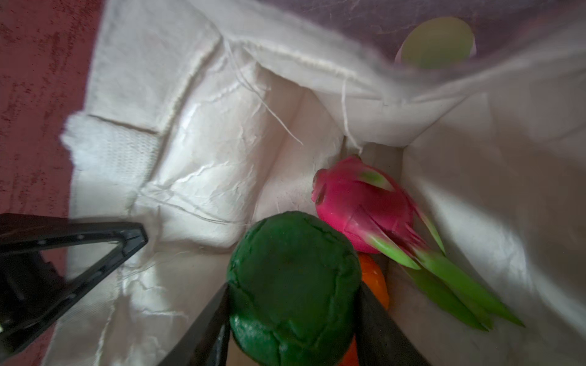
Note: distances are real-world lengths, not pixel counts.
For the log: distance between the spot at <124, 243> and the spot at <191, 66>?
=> approx. 12.6cm
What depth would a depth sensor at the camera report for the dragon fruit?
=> approx. 19.0cm
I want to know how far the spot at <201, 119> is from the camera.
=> approx. 10.0cm
